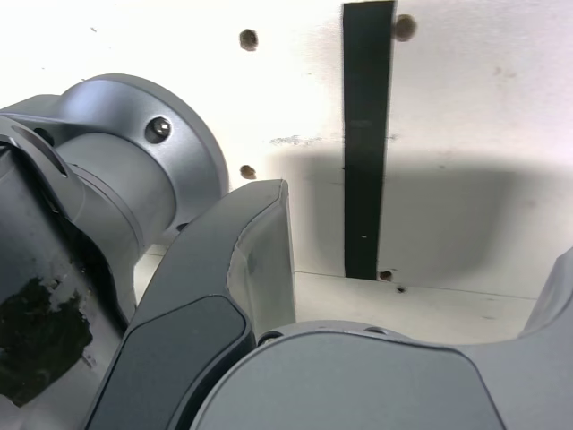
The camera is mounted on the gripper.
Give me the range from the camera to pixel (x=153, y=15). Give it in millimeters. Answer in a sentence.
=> Pixel (x=153, y=15) sits 155 millimeters from the camera.
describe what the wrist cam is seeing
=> Grey gripper parts and a round bolted metal flange sit over a pale surface with some holes and a long dark strip on it.
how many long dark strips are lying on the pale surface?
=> Just one.
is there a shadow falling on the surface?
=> Yes, there's a soft shadow on the right side.
